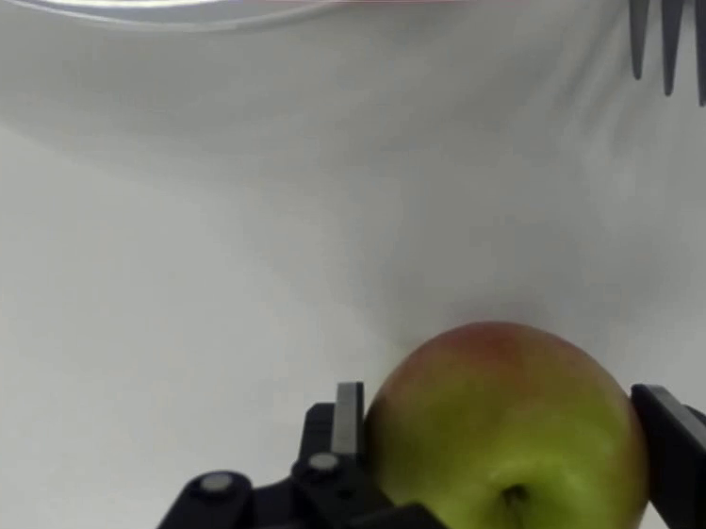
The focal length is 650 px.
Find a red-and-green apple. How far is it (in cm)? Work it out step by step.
Pixel: (497, 414)
Edges: (395, 368), (640, 522)
Apparent size = sqrt((640 - 395)^2 + (522 - 368)^2) = 289 px
Actual size: about 6.4 cm
Distance = focal length * actual size / apparent size = 650 * 6.4 / 289 = 14.4 cm
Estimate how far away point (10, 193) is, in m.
0.18
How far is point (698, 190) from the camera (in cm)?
17.9
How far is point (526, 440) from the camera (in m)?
0.14
